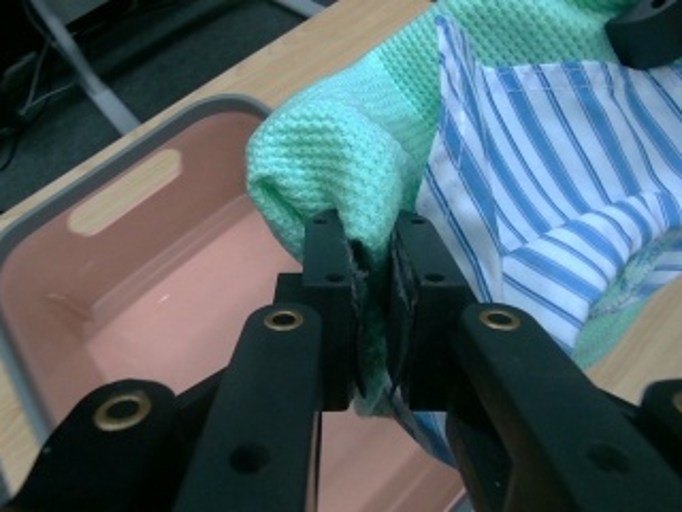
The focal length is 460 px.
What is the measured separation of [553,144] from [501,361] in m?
0.092

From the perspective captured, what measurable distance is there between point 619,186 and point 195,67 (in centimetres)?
171.4

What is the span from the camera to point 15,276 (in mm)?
265

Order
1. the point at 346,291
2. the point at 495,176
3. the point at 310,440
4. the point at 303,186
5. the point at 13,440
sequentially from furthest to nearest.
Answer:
the point at 13,440 → the point at 495,176 → the point at 303,186 → the point at 346,291 → the point at 310,440

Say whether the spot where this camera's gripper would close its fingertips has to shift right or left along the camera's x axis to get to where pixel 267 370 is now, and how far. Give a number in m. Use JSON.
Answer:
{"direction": "left", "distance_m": 0.018}

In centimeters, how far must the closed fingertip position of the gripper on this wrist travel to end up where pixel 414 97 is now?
6.1

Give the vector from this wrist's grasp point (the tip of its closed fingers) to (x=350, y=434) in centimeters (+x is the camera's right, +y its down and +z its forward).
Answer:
(-0.3, 9.3, 14.4)

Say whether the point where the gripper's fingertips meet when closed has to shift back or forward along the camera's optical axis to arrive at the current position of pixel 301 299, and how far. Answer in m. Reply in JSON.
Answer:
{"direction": "back", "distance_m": 0.033}

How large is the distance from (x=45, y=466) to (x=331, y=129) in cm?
7.6

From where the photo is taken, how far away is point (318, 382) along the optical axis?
63 mm

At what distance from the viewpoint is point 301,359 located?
6.4cm

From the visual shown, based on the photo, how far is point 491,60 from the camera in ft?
0.448

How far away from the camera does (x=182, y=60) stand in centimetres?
163.5

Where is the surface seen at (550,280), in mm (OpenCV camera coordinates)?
(49, 6, 108)

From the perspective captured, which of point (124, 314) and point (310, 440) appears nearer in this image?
point (310, 440)

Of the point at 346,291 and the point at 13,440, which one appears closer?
the point at 346,291

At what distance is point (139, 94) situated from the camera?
1.560 m

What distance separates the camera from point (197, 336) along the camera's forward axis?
0.997 feet

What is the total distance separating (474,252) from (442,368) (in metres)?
0.035

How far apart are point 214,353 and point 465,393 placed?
246mm

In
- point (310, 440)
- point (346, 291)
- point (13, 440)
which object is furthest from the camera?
point (13, 440)

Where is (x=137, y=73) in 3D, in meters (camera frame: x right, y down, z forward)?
(-0.731, -0.655, 1.630)

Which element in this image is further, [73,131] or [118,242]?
[73,131]

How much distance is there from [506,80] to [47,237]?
0.271m

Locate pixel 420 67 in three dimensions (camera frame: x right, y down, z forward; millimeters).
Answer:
(24, -56, 136)

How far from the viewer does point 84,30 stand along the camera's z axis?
5.898 feet

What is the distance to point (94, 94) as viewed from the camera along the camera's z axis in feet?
5.112
